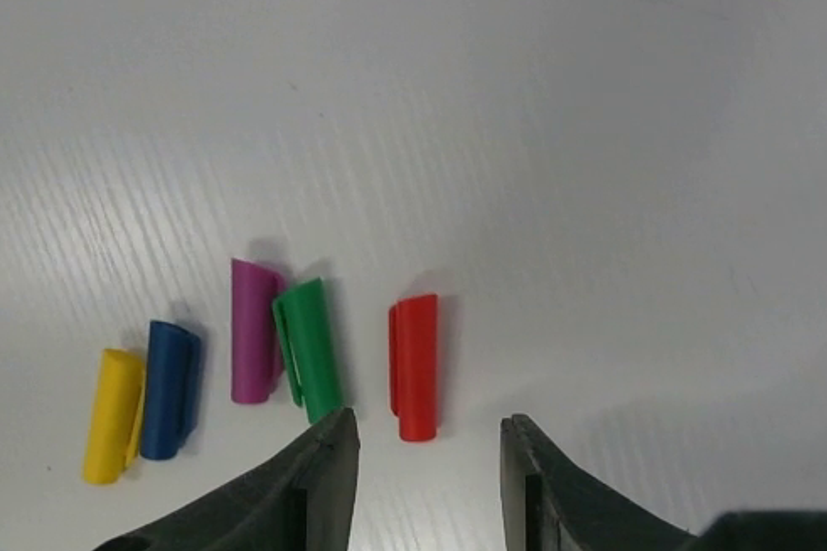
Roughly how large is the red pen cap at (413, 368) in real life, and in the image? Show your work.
Actual span ≈ 4.0 cm
Endpoints: (413, 297), (413, 440)
Apparent span = 440 − 297 = 143 px
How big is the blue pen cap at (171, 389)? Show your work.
Actual span ≈ 4.1 cm
Endpoints: (166, 458), (177, 326)
Apparent span = √((177 − 166)² + (458 − 326)²) = 132 px
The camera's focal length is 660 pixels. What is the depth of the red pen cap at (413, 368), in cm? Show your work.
Depth = focal length × actual span / apparent span = 660 × 4.0 / 143 = 18.5 cm
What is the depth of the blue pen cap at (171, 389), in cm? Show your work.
Depth = focal length × actual span / apparent span = 660 × 4.1 / 132 = 20.5 cm
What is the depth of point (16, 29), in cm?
19.6
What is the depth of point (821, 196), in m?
0.17
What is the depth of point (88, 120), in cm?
19.6
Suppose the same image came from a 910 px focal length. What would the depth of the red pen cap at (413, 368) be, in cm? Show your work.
Depth = focal length × actual span / apparent span = 910 × 4.0 / 143 = 25.5 cm
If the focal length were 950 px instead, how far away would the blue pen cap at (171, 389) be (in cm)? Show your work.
Depth = focal length × actual span / apparent span = 950 × 4.1 / 132 = 29.5 cm
